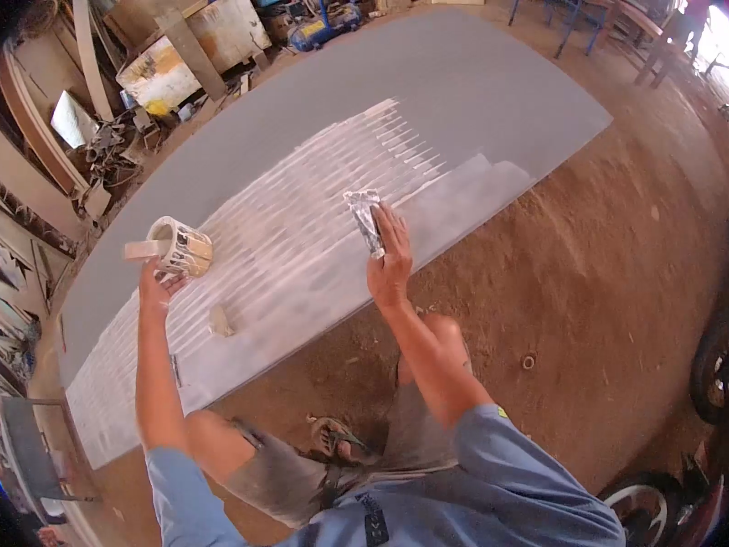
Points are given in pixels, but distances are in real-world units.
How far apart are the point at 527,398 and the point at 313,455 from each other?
640 millimetres

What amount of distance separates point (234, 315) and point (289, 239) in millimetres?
194

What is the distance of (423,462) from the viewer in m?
0.431

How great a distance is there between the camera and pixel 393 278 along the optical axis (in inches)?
16.92

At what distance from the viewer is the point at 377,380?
762mm

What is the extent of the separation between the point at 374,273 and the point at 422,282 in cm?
37.9

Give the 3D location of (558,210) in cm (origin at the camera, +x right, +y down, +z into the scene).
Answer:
(66.8, -21.3, 77.8)

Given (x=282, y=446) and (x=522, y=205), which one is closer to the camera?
(x=282, y=446)

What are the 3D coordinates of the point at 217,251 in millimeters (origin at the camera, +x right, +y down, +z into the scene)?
(-334, -47, 574)

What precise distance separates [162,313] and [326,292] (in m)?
0.317

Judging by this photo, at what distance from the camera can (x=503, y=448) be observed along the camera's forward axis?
254 millimetres

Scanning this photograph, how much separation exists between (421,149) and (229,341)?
0.568 m

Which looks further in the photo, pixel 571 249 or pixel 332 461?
pixel 571 249

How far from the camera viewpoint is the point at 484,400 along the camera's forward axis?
0.339 m

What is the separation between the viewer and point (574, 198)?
78.7 cm

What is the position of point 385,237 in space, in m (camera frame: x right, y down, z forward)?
(0.032, -0.055, 0.427)

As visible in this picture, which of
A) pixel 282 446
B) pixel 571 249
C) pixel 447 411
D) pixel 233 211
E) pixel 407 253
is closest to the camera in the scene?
pixel 447 411

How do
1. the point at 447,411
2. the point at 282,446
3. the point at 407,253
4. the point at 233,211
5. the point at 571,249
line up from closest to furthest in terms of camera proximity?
the point at 447,411 < the point at 407,253 < the point at 282,446 < the point at 233,211 < the point at 571,249

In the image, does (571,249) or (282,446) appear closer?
(282,446)

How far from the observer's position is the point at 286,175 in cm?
57.9

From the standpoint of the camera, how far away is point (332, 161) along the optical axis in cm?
56.5

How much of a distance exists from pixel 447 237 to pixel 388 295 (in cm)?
16.2

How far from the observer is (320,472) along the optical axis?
18.25 inches
